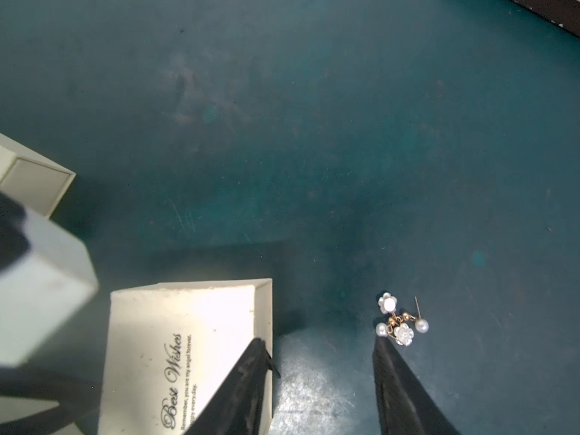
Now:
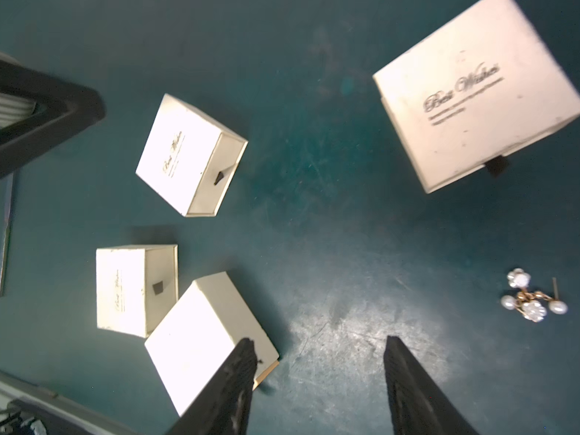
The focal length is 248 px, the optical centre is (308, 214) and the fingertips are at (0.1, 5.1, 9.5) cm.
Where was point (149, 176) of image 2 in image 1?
out of view
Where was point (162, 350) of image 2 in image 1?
out of view
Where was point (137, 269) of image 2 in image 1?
out of view
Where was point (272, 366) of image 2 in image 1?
out of view
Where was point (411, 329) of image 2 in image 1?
[293, 387]
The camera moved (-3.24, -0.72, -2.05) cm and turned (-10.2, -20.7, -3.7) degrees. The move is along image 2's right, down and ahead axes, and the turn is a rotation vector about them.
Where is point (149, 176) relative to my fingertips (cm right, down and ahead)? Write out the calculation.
In image 1: out of view, so can't triangulate
Estimated depth ~ 23.7 cm
Right of the camera ~ -15.2 cm
Down from the camera ~ -3.4 cm
From the fingertips = (right, down, depth) - fingertips = (-15.2, -3.4, 23.7) - (0.1, 5.1, 9.5) = (-15.3, -8.5, 14.2) cm
Between the fingers? no
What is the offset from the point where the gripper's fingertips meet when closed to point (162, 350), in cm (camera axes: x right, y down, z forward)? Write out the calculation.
In image 1: out of view, so can't triangulate
Estimated depth ~ 22.7 cm
Right of the camera ~ -13.5 cm
Down from the camera ~ 11.6 cm
From the fingertips = (right, down, depth) - fingertips = (-13.5, 11.6, 22.7) - (0.1, 5.1, 9.5) = (-13.6, 6.5, 13.2) cm
Between the fingers? no
